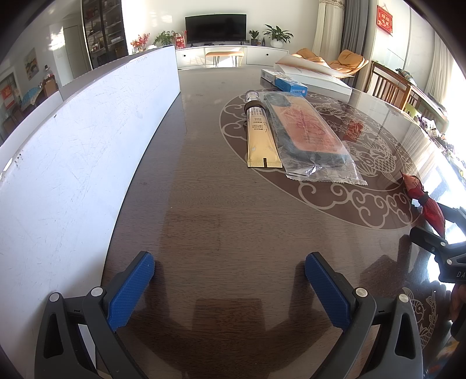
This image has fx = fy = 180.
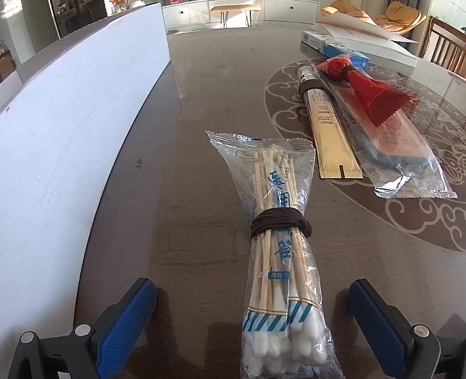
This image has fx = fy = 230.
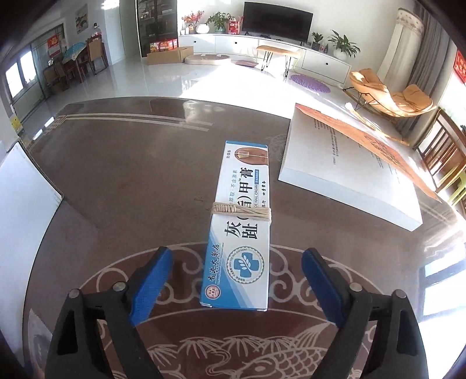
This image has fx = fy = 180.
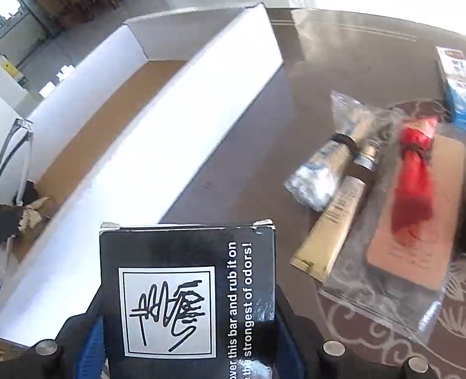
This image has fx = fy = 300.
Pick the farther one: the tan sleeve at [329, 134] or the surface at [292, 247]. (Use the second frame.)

The tan sleeve at [329, 134]

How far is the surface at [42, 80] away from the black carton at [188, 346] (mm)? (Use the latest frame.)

About 3583 millimetres

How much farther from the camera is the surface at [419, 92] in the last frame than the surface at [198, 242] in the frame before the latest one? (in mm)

166 millimetres

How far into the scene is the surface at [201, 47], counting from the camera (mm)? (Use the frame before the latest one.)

About 1859 millimetres

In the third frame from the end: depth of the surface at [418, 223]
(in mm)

About 124 millimetres

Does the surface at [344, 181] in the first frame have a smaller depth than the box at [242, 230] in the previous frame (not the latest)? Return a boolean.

False

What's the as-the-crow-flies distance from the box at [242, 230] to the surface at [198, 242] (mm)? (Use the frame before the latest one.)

About 40 millimetres

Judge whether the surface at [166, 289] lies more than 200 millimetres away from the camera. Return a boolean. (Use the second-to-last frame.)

False

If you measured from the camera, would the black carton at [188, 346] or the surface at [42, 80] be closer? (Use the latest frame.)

The black carton at [188, 346]

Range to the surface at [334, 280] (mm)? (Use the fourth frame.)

About 223 millimetres

